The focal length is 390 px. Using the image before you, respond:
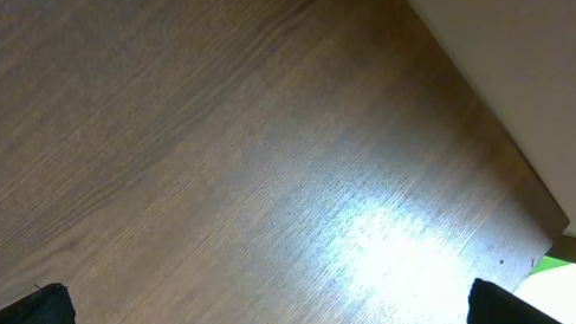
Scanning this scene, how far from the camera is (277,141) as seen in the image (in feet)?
1.18

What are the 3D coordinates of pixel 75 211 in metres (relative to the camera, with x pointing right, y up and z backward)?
(-0.178, -0.041, -0.306)

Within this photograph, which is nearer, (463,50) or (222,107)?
(222,107)

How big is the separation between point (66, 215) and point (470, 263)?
411mm

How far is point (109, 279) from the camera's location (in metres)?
0.32

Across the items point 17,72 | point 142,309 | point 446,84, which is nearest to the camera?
point 17,72

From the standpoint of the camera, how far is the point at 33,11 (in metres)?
0.29

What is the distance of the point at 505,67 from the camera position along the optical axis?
374 mm

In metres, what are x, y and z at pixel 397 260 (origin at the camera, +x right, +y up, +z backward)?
(0.113, -0.103, -0.408)

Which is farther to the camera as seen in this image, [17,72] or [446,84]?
[446,84]

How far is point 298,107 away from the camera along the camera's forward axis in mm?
364

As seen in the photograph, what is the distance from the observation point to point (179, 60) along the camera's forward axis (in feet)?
1.07

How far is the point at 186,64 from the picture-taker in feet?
1.08

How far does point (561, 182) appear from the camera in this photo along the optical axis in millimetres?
435

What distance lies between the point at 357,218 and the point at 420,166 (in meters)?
0.09

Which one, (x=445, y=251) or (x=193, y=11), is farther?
(x=445, y=251)

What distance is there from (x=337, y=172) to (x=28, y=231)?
0.28 meters

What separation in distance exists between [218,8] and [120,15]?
0.274 feet

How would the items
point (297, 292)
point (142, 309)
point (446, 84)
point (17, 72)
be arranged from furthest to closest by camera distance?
point (446, 84) → point (297, 292) → point (142, 309) → point (17, 72)

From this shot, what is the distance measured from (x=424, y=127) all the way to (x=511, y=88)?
0.09 m

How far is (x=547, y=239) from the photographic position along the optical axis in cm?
46.9

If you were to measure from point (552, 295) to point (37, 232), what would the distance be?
0.56 meters

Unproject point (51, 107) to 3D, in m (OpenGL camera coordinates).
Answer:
(-0.193, 0.045, -0.296)
